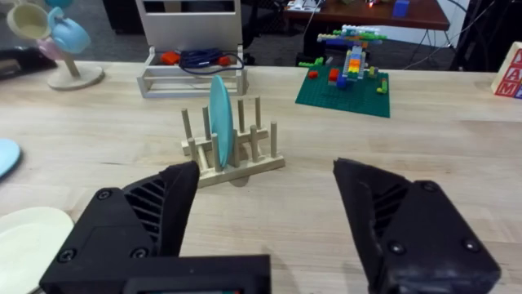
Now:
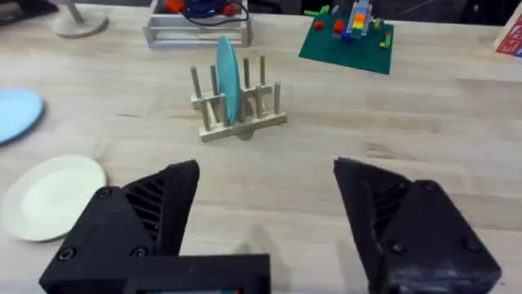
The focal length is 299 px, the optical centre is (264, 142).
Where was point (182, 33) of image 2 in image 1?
[177, 83]
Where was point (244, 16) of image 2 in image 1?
[239, 66]
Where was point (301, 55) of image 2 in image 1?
[297, 101]
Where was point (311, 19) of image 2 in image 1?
[306, 69]
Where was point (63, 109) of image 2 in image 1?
[42, 158]
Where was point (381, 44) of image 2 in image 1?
[378, 89]
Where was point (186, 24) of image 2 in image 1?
[181, 74]
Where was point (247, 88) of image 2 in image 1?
[242, 132]
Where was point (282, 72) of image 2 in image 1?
[279, 117]
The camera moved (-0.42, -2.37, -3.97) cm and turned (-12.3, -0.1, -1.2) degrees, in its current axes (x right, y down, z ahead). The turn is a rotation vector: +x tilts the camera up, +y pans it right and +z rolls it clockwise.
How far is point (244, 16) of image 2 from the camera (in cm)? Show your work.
In image 1: (239, 66)
Lens distortion: small
Corrected for the turn = (239, 66) rotated by (12.3, 0.1, 1.2) degrees = (240, -8)
Disparity in y = -8 - 16 = -24 px
Pixels from centre = -8 - 142 = -150 px
Depth = (focal length * move down - pixels from centre * move ahead) / disparity = (299 * (-2.37) - (-150) * (-3.97)) / (-24) = (-708.63 - 595.5) / (-24) = -1304.13 / (-24) = 54.3 cm
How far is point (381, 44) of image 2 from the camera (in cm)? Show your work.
In image 1: (378, 89)
Lens distortion: small
Corrected for the turn = (378, 89) rotated by (12.3, 0.1, 1.2) degrees = (388, 22)
Disparity in y = 22 - 44 = -22 px
Pixels from centre = 22 - 142 = -120 px
Depth = (focal length * move down - pixels from centre * move ahead) / disparity = (299 * (-2.37) - (-120) * (-3.97)) / (-22) = (-708.63 - 476.4) / (-22) = -1185.03 / (-22) = 53.9 cm
